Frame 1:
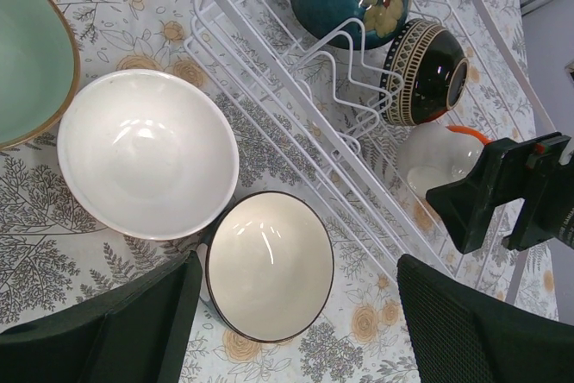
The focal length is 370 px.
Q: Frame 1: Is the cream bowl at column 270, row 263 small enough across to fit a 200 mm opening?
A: Yes.
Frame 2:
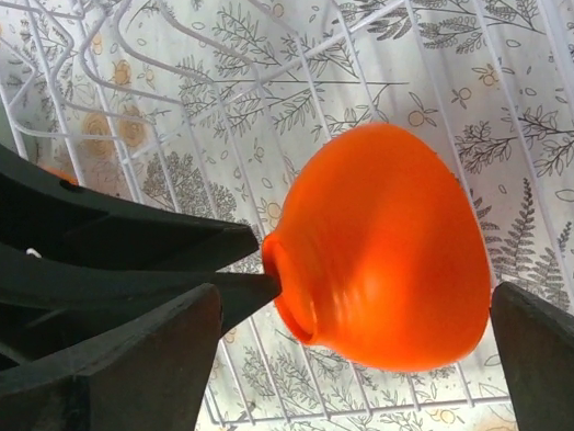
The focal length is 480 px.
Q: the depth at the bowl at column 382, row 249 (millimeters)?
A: Close to 165 mm.
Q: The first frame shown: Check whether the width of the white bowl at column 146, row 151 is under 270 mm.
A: Yes.
